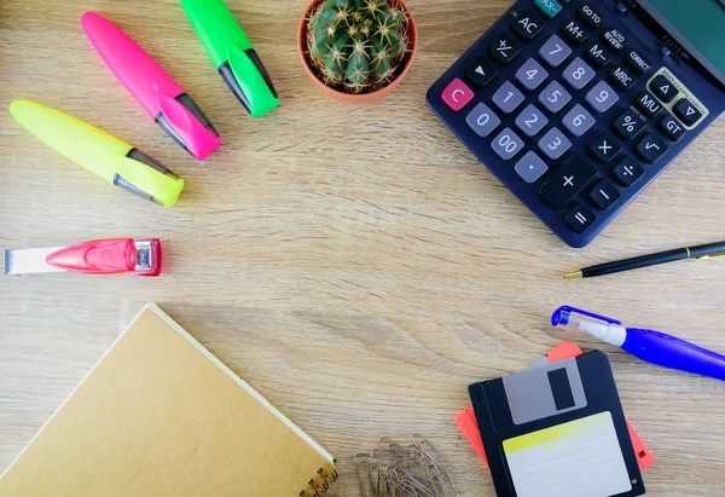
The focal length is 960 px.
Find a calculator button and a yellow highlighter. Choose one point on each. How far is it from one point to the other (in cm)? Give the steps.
Calculator button: pixel (567, 181), depth: about 61.4 cm
Yellow highlighter: pixel (99, 152), depth: about 61.7 cm
Offset in the image plane: about 29.9 cm
Depth offset = 61.7 - 61.4 = 0.3 cm
Total distance = sqrt(offset in the image plane^2 + depth offset^2) = sqrt(29.9^2 + 0.3^2) = 29.9 cm
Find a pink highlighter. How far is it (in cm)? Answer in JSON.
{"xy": [152, 87], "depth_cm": 61.7}
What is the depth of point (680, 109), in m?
0.613
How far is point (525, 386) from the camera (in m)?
0.631
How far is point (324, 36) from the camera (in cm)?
56.7
